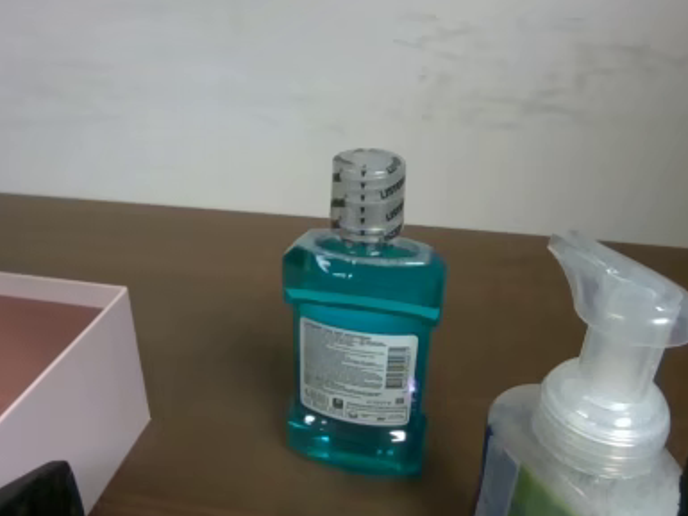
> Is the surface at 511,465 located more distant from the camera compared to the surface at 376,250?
no
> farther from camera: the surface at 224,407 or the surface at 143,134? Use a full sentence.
Depth comparison of the surface at 224,407 and the surface at 143,134: the farther is the surface at 143,134.
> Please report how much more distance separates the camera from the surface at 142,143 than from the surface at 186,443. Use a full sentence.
The surface at 142,143 is more remote from the camera than the surface at 186,443 by 0.292 m.
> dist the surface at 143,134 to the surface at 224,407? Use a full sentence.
The distance of the surface at 143,134 from the surface at 224,407 is about 0.367 m.
